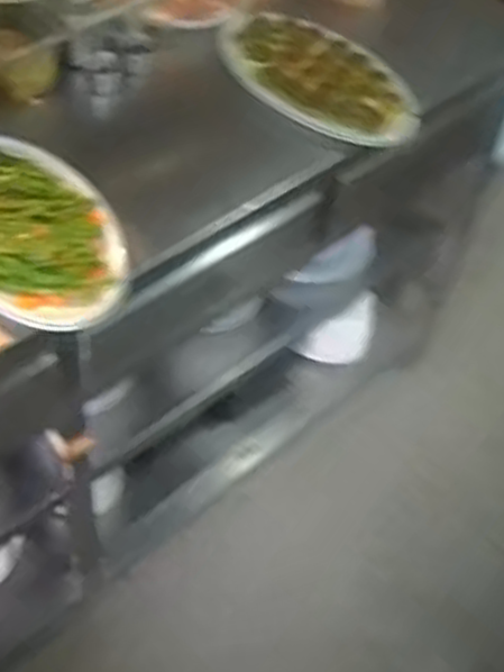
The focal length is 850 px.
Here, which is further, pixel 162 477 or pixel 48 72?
pixel 162 477

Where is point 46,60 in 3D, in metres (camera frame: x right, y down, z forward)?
(-0.278, -0.373, 1.092)

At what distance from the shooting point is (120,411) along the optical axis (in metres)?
1.39

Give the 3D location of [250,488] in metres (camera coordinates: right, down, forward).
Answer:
(-0.009, 0.304, 1.851)

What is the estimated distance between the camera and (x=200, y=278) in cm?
110.2

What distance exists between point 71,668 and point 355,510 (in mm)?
652

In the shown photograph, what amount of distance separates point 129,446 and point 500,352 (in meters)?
0.95

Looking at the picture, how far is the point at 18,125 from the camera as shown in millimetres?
1117

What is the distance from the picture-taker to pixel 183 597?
1.74 metres

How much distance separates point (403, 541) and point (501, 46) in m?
1.03

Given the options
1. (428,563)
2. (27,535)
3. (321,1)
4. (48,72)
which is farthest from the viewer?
(428,563)

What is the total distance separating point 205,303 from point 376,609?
92.2 cm

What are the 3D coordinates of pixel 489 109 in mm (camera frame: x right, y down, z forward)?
(375, -360, 1355)

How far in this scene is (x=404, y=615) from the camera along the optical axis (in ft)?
6.04

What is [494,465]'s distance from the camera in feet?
6.36

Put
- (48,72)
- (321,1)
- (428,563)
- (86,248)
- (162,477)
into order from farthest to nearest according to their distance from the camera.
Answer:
(428,563) → (162,477) → (321,1) → (48,72) → (86,248)

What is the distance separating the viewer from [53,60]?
3.597 feet

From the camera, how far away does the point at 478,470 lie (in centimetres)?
193.8

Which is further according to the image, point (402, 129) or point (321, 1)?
point (321, 1)

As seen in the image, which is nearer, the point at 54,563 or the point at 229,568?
the point at 54,563

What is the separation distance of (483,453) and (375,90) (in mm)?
1022

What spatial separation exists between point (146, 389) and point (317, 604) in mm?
614

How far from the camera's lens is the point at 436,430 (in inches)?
76.76
